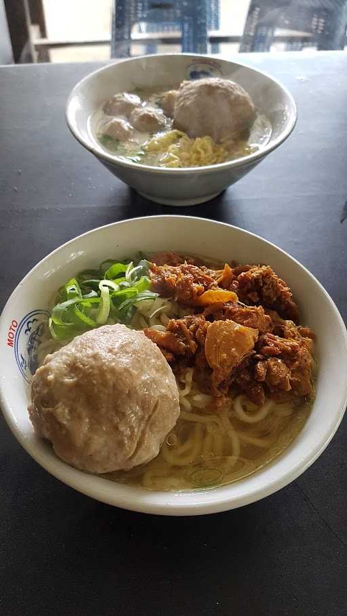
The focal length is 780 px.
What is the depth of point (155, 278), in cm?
47.2
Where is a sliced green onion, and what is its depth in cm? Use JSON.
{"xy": [101, 298], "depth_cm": 45.3}
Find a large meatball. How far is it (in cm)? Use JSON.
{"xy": [106, 400], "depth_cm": 37.5}
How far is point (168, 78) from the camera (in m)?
0.665
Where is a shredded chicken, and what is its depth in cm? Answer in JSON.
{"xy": [234, 329], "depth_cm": 42.6}
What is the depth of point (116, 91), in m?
0.640
